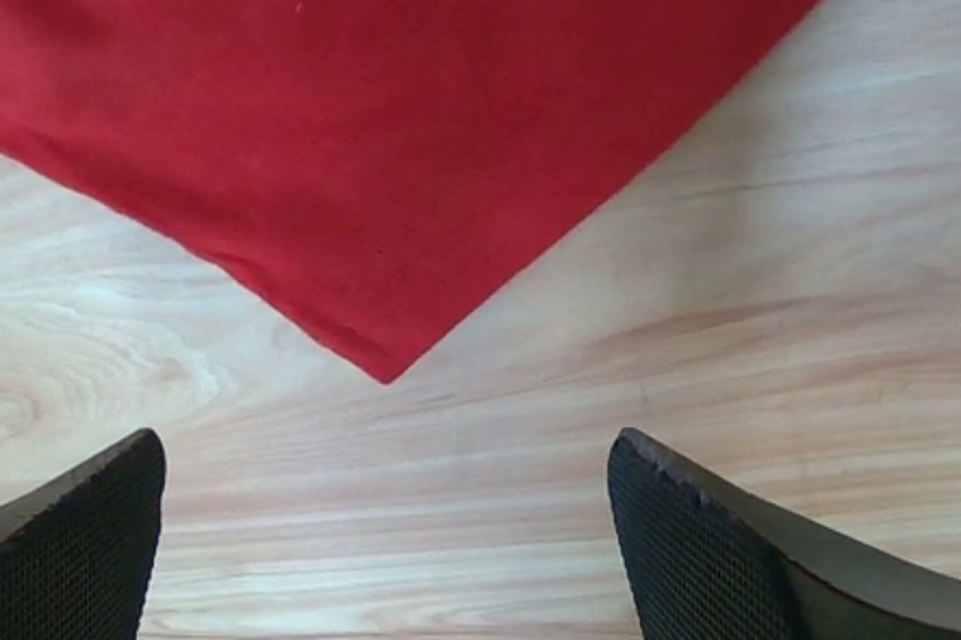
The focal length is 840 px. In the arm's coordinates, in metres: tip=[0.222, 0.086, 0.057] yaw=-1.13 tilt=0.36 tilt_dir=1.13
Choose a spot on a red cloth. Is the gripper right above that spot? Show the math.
Red cloth: at (363, 57)
Where the gripper would land: (432, 333)
Offset right in the picture ≈ -0.013 m
Offset up in the picture ≈ 0.058 m
Picture right, in the arm's axes = (cos(yaw), sin(yaw)) = (cos(-1.13), sin(-1.13)) = (0.427, -0.904)
Picture up, in the arm's axes = (-sin(yaw), cos(yaw)) = (0.904, 0.427)
Move = offset right · picture right + offset up · picture up = -0.013 · (0.427, -0.904) + 0.058 · (0.904, 0.427) = (0.047, 0.037) m
New position = tip + move = (0.222, 0.086) + (0.047, 0.037) = (0.269, 0.123) m
Length of the move = √(0.047² + 0.037²) = 0.060 m
Lined up (within 0.02 m)? 0.060 ≥ 0.02, so no
